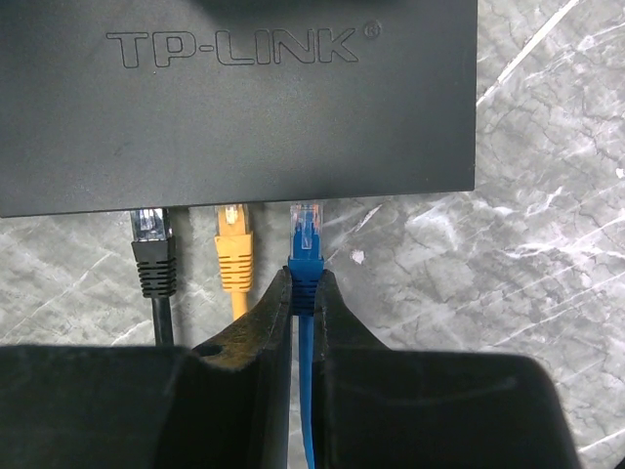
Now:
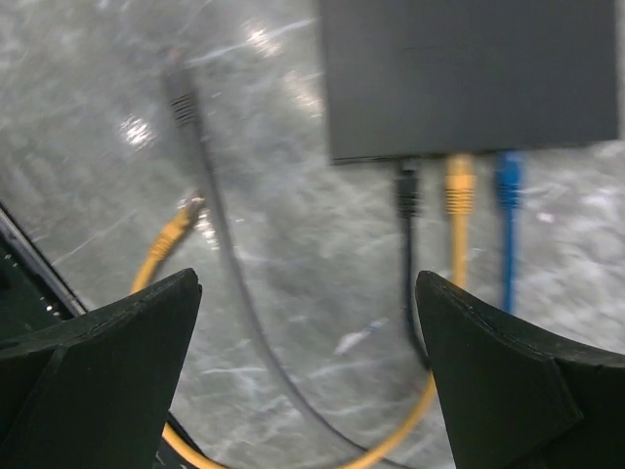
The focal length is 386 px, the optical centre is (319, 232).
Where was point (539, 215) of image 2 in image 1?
[353, 254]
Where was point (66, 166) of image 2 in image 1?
out of view
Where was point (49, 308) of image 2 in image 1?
out of view
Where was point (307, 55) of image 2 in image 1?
out of view
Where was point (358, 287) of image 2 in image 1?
hidden
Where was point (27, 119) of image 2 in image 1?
out of view
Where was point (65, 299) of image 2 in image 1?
out of view
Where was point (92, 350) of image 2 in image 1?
on the gripper
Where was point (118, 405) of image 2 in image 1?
on the gripper
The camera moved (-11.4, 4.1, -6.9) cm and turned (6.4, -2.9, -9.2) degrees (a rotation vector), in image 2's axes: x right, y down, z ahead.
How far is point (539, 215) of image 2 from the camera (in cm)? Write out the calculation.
Same point in image 1: (353, 254)
Lens distortion: small
Corrected for the turn = (353, 254) rotated by (-6.4, 2.9, 9.2) degrees = (366, 305)
Shift in x = 366 - 539 = -173 px
Pixels from centre = 366 - 319 = 47 px
Depth = (focal length * move right - pixels from centre * move ahead) / shift = (386 * (-11.4) - 47 * (-6.9)) / (-173) = (-4400.4 - (-324.3)) / (-173) = -4076.1 / (-173) = 23.6 cm
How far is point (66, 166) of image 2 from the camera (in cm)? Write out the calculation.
Same point in image 1: out of view, so can't triangulate
Estimated depth: about 22.2 cm
